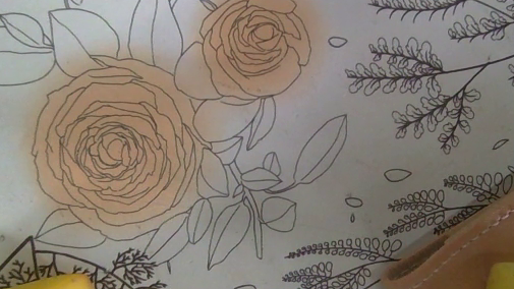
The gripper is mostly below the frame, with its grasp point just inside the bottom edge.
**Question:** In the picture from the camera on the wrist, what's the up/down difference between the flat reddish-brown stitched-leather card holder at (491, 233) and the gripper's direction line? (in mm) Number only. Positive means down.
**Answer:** -11

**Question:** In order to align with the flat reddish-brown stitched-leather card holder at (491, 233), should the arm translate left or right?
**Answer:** right

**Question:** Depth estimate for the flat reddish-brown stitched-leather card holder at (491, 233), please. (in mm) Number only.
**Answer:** 95

